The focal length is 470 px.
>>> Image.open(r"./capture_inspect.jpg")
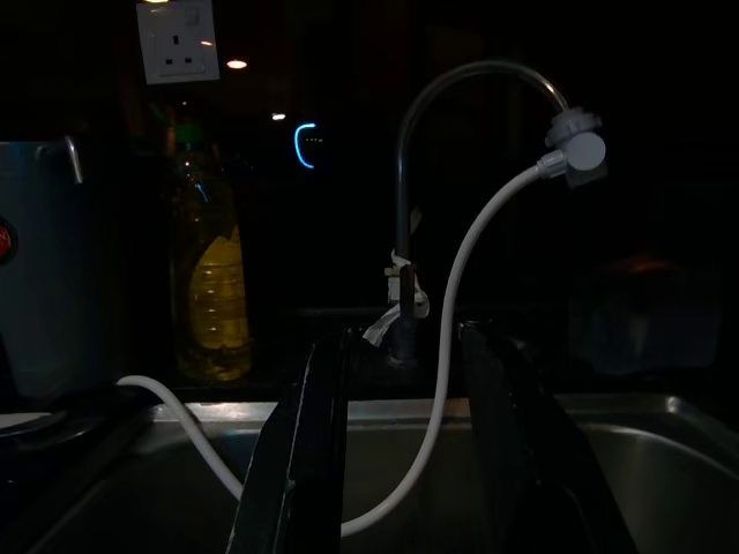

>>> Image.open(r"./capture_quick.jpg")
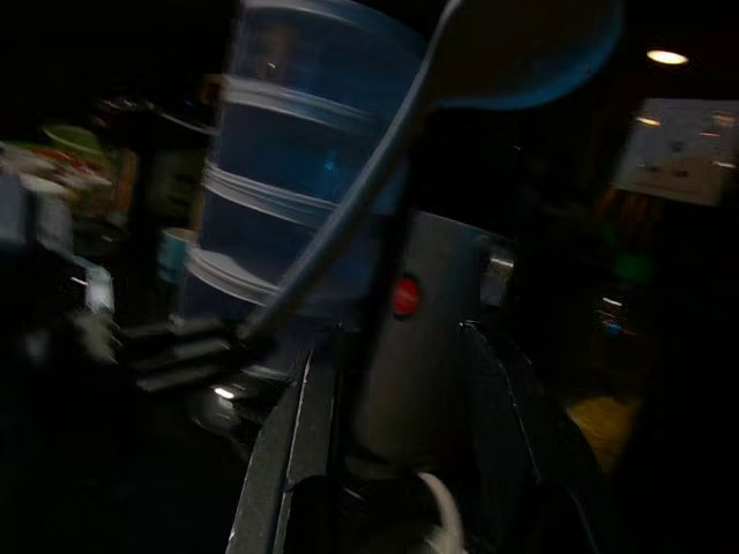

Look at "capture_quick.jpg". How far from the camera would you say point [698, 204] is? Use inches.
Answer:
14.8 in
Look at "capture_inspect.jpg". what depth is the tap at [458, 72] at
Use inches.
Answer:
16.4 in
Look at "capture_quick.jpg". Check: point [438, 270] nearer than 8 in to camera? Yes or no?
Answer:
no
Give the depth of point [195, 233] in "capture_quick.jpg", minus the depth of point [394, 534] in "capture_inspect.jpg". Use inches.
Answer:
4.8 in
